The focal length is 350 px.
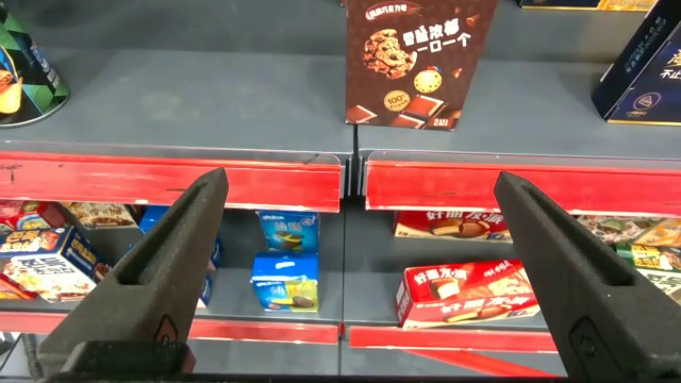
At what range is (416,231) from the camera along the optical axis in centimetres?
65.9

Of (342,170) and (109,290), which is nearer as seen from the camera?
(109,290)

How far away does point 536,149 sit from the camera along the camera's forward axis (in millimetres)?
272

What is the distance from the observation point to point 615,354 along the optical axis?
70 millimetres

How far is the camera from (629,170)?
0.857ft

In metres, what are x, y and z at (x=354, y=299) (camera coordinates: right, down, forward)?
(0.026, 0.188, 0.598)

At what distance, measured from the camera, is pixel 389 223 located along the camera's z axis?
684 millimetres

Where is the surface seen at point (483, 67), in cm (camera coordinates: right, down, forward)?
(14.1, -12.1, 34.2)

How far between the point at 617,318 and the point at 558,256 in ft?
0.07

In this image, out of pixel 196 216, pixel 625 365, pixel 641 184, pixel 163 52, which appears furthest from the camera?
pixel 163 52

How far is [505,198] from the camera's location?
0.386 ft

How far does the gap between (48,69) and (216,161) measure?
167 mm

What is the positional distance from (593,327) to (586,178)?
0.23 meters

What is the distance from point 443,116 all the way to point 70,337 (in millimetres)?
272

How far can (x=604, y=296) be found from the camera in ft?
0.25

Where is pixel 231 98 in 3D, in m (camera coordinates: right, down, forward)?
(-0.099, -0.083, 0.317)

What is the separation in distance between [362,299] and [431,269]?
0.14 metres

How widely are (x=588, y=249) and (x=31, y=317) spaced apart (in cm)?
77.2

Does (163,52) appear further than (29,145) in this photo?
Yes

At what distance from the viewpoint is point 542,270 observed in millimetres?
97

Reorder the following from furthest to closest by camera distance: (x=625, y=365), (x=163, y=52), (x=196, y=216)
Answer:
(x=163, y=52)
(x=196, y=216)
(x=625, y=365)

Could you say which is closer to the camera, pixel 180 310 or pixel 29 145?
pixel 180 310

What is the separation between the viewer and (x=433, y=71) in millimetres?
257
